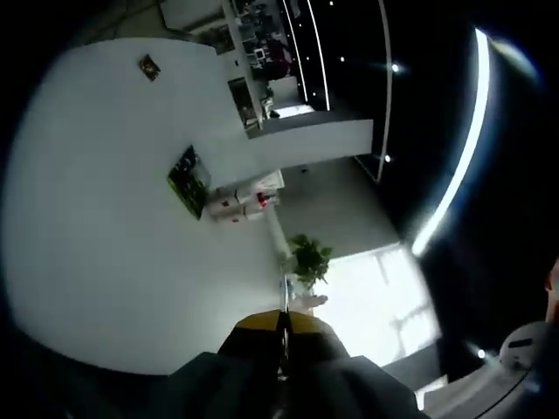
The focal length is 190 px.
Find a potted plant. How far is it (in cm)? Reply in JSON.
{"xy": [311, 257], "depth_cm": 121.8}
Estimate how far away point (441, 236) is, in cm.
200.8
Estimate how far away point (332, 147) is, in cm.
273.1
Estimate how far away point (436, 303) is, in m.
1.950
